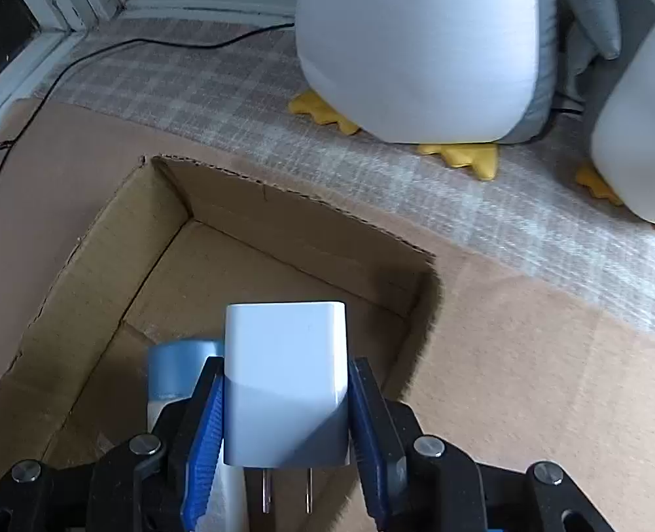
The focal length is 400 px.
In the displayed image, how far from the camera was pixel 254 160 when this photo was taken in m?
0.271

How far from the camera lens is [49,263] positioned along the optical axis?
250 millimetres

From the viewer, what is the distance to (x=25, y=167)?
11.58 inches

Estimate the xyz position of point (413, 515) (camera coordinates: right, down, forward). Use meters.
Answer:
(0.018, 0.047, 0.065)

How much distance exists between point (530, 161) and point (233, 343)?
0.245 metres

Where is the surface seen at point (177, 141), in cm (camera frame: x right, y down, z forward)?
(-11.3, -9.5, 28.1)

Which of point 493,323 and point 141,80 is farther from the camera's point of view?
point 141,80

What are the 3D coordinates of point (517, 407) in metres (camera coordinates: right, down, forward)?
(0.105, 0.076, 0.193)

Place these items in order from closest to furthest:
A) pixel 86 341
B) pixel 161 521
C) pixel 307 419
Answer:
pixel 161 521 → pixel 307 419 → pixel 86 341

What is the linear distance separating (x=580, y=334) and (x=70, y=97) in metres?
0.486

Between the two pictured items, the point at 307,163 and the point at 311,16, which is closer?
the point at 311,16

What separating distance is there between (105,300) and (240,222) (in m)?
0.092

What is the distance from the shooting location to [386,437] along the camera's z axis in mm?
82

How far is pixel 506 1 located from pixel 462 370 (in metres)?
0.191

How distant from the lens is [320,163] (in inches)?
10.47

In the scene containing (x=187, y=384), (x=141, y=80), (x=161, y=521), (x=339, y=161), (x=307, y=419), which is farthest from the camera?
(x=141, y=80)

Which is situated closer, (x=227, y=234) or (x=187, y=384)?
(x=187, y=384)

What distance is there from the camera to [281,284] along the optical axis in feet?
0.738

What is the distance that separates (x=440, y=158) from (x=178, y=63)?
0.255 metres

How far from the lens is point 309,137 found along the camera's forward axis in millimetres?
276

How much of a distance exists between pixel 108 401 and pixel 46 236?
0.486 ft

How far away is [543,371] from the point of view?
0.654ft

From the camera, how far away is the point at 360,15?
185 mm
